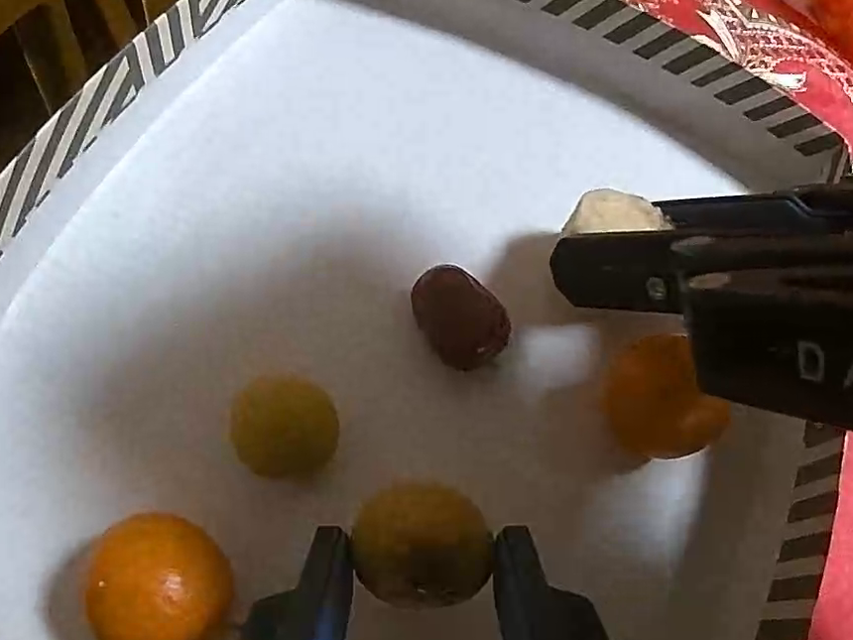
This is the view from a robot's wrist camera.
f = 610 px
Question: If a person looks straight into the lens, is the dark red date on their left side relative to the orange fruit at column 158, row 587?
Answer: yes

Question: Reading the scene left to right like a line of text, which comes first, the yellow-green fruit at column 285, row 426 or the dark red date?
Answer: the yellow-green fruit

Question: Sliding a ruler held flat across the picture from its bottom edge upward, which of the yellow-green fruit at column 285, row 426 or the orange fruit at column 158, row 587 does the ruler reach first?
Answer: the orange fruit

Question: If this photo were flipped top-to-bottom, which side of the yellow-green fruit at column 285, row 426 would the brownish-green round fruit at column 424, row 558 be on: left or right?
Answer: right

